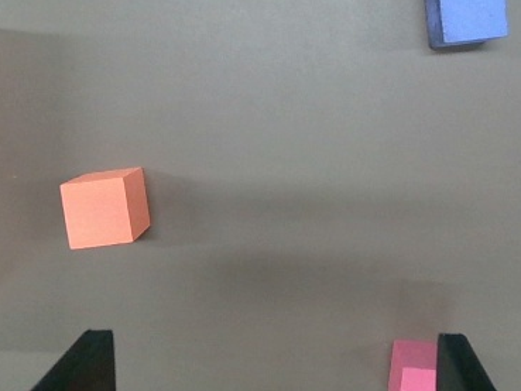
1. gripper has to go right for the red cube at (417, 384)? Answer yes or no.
yes
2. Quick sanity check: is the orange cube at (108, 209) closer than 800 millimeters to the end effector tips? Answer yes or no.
yes
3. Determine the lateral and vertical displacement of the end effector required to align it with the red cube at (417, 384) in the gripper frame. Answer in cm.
11.0 centimeters to the right / 20.3 centimeters down
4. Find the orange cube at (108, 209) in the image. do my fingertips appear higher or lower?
lower
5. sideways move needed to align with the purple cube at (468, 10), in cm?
14.7 centimeters to the right
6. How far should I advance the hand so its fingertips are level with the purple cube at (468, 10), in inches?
about 13.1 inches
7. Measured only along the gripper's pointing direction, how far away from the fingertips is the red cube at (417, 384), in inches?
about 13.4 inches
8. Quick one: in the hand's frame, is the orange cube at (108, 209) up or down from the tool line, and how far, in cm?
3.2 centimeters down
